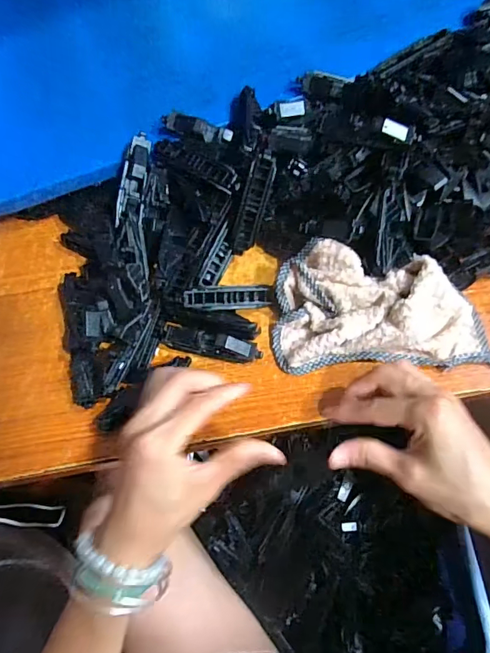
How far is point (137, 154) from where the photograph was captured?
15.21 inches

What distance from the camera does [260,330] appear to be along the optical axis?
14.76 inches

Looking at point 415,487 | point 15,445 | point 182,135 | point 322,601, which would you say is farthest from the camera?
point 322,601

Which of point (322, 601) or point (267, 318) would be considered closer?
point (267, 318)

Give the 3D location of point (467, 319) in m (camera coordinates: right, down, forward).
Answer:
(0.180, -0.005, 0.363)

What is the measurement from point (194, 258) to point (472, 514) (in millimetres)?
271

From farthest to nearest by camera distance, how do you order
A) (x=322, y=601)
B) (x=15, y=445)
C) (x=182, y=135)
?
(x=322, y=601) → (x=182, y=135) → (x=15, y=445)

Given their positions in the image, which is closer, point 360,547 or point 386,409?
point 386,409

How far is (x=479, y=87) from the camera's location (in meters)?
0.374

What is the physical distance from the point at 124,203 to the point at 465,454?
0.318 m

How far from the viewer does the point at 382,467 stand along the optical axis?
0.938ft

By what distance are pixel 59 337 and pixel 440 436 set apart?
0.987 ft

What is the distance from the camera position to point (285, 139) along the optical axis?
375 millimetres

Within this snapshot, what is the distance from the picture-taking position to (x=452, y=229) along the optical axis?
0.372 metres

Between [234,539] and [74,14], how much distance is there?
67.5cm

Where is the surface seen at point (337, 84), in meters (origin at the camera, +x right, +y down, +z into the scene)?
(0.080, -0.208, 0.398)

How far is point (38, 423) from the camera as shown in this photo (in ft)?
1.189

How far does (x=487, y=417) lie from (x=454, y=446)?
260 mm

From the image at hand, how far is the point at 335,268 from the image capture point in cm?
35.9

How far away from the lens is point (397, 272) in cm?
36.3

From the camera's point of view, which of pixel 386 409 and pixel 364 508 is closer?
pixel 386 409

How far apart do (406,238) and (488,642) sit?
49.0 cm

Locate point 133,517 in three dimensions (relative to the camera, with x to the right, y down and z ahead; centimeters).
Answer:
(-6.6, 11.4, 27.3)
